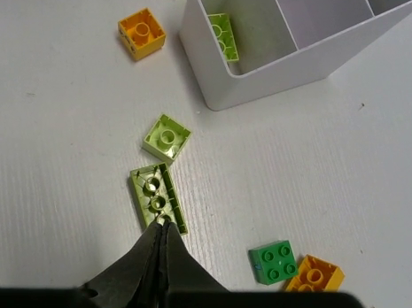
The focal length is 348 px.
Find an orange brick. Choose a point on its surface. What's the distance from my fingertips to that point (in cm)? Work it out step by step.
Where the fingertips would meet: pixel (162, 230), depth ≈ 14.9 cm
Orange brick: pixel (140, 32), depth ≈ 32.1 cm
Forward = object depth - fingertip depth = 32.1 - 14.9 = 17.2 cm
Right of the fingertips ≈ -2.8 cm
Down from the fingertips ≈ -16.5 cm
Total distance = √(forward² + right² + down²) = √(17.2² + (-2.8)² + (-16.5)²) = 24.0 cm
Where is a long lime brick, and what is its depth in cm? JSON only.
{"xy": [157, 196], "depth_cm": 29.2}
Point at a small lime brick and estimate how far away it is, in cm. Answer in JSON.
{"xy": [167, 138], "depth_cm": 31.4}
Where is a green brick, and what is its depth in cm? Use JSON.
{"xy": [277, 262], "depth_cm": 30.2}
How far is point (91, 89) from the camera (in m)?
0.319
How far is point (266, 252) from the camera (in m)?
0.298
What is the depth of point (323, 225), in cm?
33.5
